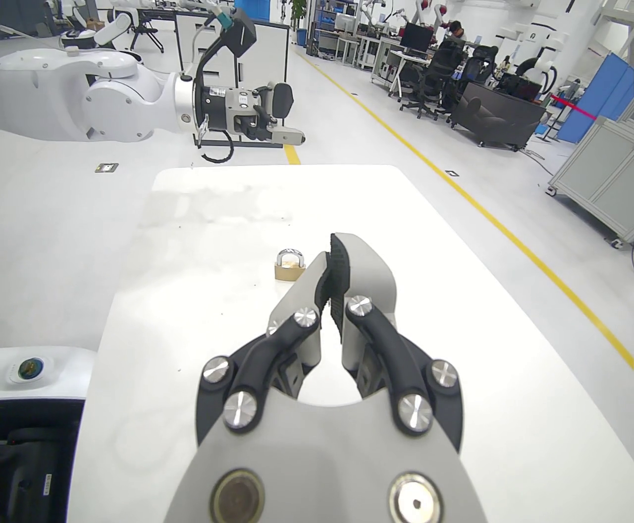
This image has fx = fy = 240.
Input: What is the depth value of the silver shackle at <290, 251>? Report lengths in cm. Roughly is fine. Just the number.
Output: 32
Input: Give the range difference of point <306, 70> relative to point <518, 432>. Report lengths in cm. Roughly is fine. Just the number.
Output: 435
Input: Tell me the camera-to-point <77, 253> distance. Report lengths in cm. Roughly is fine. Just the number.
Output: 115
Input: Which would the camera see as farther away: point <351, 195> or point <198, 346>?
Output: point <351, 195>
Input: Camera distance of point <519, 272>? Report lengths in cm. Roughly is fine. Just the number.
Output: 149
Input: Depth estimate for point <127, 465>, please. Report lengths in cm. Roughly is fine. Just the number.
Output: 19
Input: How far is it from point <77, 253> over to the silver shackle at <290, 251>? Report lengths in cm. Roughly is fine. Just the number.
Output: 151
